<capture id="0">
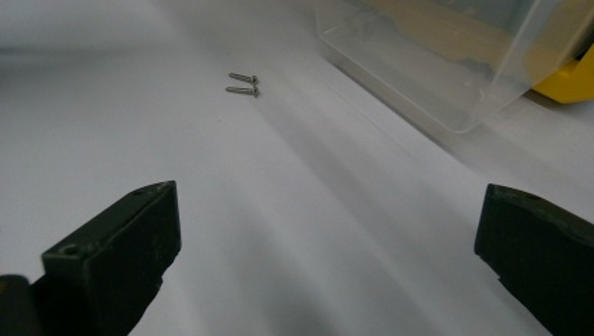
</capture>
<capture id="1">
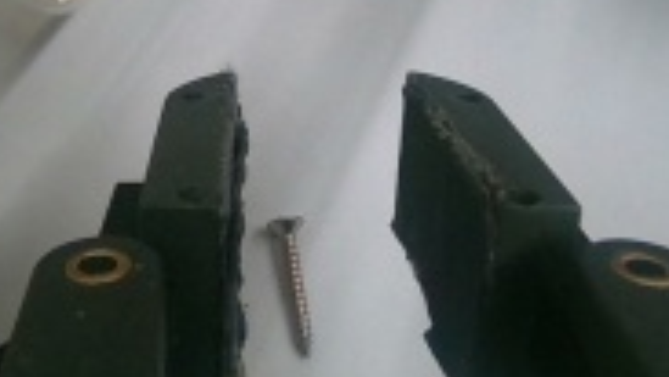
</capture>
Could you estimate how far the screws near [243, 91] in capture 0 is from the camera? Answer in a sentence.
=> The scene depth at the screws near [243, 91] in capture 0 is 20.5 cm.
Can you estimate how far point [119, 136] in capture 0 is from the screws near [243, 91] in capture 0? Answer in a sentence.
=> As the crow flies, the screws near [243, 91] in capture 0 to point [119, 136] in capture 0 is 8.4 cm.
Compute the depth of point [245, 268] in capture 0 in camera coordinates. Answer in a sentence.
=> Relative to the camera, point [245, 268] in capture 0 sits at a depth of 13.6 cm.
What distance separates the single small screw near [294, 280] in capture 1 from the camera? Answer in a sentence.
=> Seen from the camera, the single small screw near [294, 280] in capture 1 lies at a depth of 15.1 cm.
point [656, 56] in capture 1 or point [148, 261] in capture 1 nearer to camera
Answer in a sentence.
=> Of the two, point [656, 56] in capture 1 and point [148, 261] in capture 1, the one nearest the camera is point [148, 261] in capture 1.
